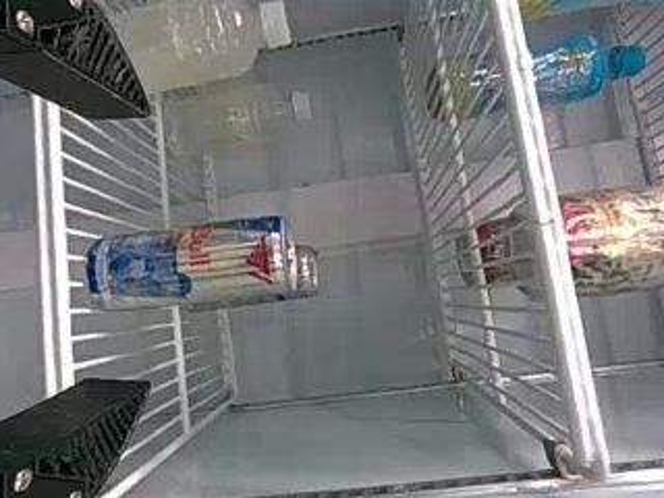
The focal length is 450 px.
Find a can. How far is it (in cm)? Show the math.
Location: (216, 262)
Opposite edges: (87, 278), (293, 252)
Apparent size = sqrt((293 - 87)^2 + (278 - 252)^2) = 208 px
Physical size: about 13.4 cm
Depth = focal length * physical size / apparent size = 450 * 13.4 / 208 = 29.0 cm
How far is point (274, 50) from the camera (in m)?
0.612
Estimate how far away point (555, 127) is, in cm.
58.8
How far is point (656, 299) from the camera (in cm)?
55.5
